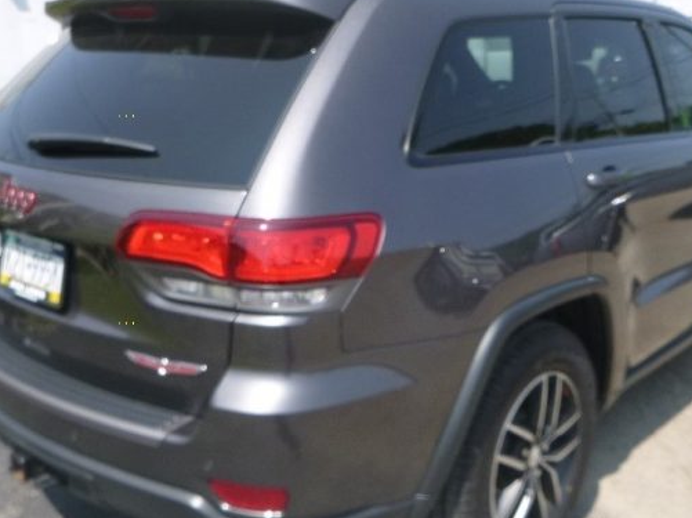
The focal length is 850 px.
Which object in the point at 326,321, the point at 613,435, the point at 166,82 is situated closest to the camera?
the point at 326,321

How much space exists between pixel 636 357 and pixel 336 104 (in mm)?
1747

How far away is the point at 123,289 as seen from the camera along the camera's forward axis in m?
2.15

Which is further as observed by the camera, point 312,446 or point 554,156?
point 554,156

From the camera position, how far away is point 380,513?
2167 mm

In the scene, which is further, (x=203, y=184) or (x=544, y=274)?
(x=544, y=274)

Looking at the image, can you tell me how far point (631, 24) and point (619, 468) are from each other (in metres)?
1.77

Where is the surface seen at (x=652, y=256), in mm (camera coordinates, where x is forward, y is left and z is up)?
(3132, -1150, 10)

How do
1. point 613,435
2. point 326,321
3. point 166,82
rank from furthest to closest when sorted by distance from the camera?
point 613,435 > point 166,82 > point 326,321

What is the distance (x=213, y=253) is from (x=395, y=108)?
0.61 meters

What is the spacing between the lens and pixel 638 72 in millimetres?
3270

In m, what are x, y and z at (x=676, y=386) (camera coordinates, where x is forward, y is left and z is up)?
(4.14, -1.64, -0.63)

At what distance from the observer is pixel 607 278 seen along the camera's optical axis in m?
2.80

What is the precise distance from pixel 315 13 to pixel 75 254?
0.89m

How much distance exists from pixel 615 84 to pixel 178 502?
212cm

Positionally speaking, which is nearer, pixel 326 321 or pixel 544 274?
pixel 326 321

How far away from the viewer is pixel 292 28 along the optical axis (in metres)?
2.23

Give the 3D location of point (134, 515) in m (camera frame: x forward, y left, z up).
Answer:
(2.22, 0.54, -0.66)

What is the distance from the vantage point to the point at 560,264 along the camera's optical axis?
2.54 m

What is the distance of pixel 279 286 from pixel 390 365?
1.18 ft

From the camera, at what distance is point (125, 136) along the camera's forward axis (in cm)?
230

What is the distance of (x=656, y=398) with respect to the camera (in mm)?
4007

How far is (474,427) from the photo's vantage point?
2.40 metres
